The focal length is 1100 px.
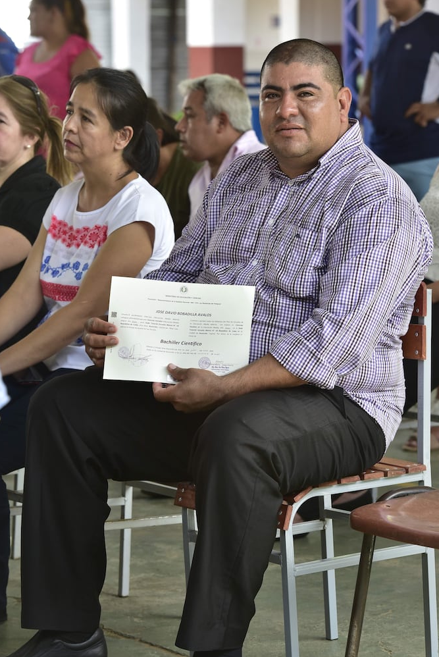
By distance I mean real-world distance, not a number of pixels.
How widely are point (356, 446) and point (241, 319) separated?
1.37 feet

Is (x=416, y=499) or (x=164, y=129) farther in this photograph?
(x=164, y=129)

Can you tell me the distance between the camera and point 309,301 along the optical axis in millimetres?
2755

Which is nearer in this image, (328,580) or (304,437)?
(304,437)

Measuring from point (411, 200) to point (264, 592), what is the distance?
1.39 m

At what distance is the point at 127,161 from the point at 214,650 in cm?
154

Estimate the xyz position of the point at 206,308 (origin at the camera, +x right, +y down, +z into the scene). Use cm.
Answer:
(-3, -5, 264)

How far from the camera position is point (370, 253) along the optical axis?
2.62m

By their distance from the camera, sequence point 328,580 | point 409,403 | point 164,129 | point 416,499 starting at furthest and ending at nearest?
1. point 164,129
2. point 409,403
3. point 328,580
4. point 416,499

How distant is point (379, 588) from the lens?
11.4 feet

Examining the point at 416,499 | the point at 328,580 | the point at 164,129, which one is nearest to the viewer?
the point at 416,499

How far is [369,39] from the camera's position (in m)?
10.3

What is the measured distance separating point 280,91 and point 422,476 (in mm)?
1084

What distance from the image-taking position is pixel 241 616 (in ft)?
8.14

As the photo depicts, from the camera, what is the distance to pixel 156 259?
3357mm

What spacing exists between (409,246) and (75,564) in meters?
1.14

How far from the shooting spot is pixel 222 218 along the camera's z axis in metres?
3.06

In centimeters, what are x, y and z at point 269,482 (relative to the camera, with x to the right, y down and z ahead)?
(11, 35, 247)

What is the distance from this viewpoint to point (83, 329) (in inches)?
122

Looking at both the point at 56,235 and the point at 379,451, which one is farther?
the point at 56,235

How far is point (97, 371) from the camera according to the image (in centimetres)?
290

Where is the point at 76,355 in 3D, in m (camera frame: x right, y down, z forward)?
(-0.43, 0.08, 3.31)

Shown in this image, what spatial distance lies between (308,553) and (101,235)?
132 cm
